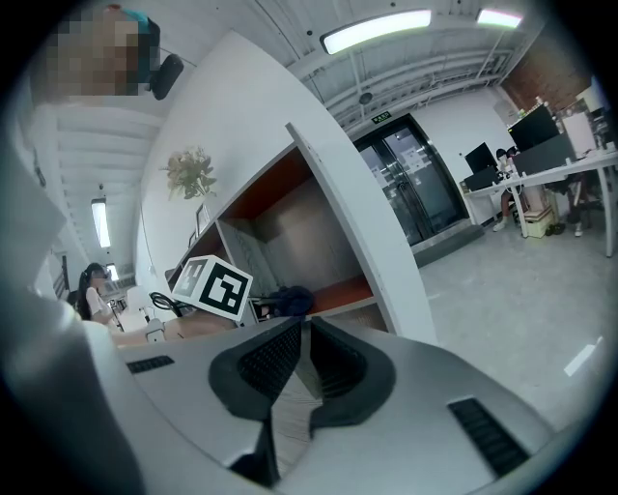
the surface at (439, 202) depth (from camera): 217cm
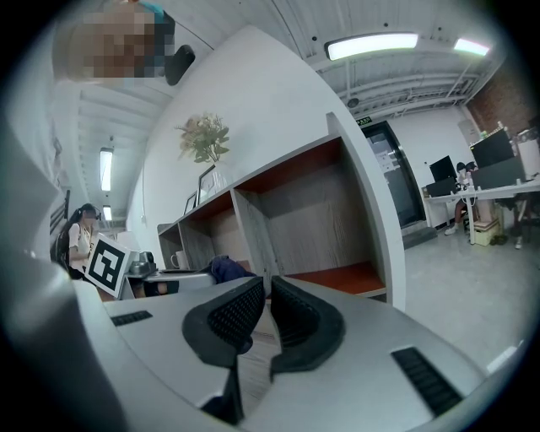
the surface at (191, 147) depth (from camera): 36cm
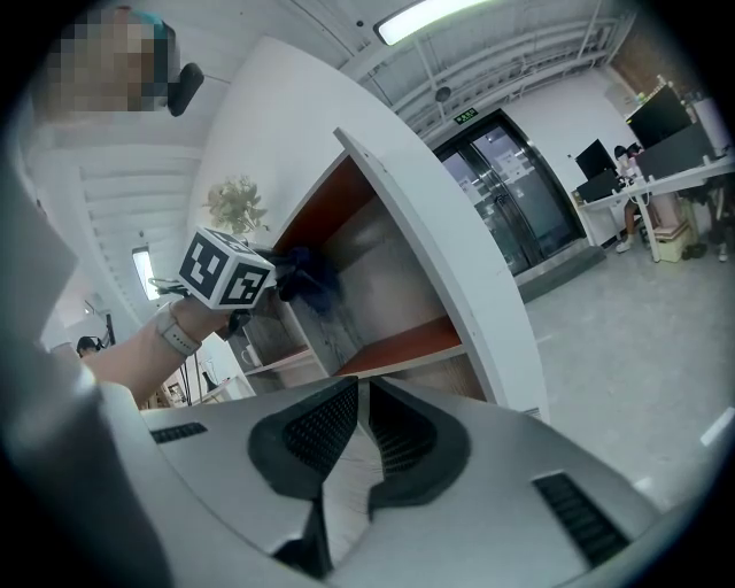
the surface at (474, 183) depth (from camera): 216cm
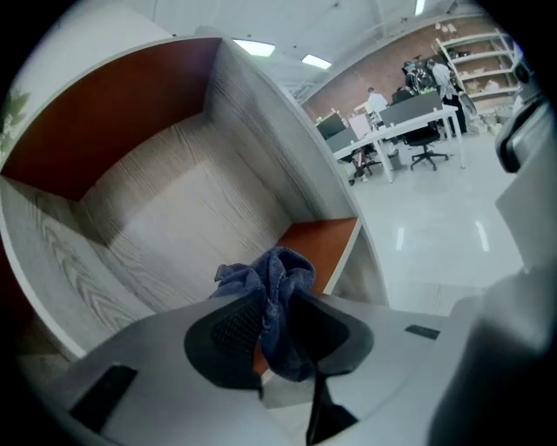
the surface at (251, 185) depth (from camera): 22cm
